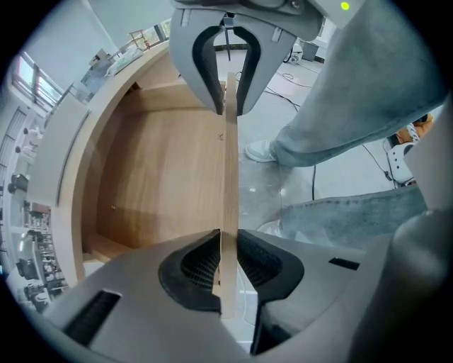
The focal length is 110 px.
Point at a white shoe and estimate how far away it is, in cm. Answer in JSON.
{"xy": [258, 150], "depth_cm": 49.6}
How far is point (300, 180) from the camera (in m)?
0.470
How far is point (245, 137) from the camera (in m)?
0.563
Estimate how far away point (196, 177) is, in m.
0.150
